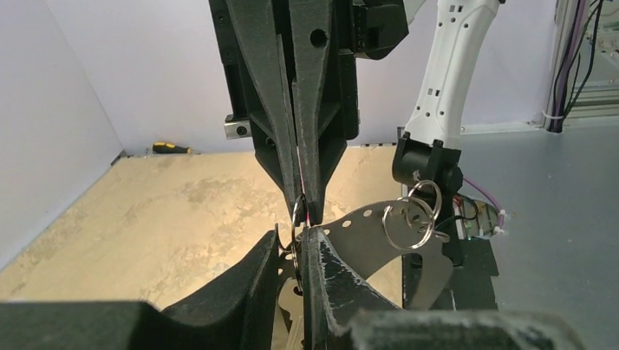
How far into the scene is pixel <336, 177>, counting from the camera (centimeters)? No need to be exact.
74 centimeters
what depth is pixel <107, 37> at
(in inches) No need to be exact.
33 inches
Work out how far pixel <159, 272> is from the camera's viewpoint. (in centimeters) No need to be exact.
60 centimeters
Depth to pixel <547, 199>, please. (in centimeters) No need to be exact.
58 centimeters
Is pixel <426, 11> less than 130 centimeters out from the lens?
Yes
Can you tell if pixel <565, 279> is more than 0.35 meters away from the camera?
Yes
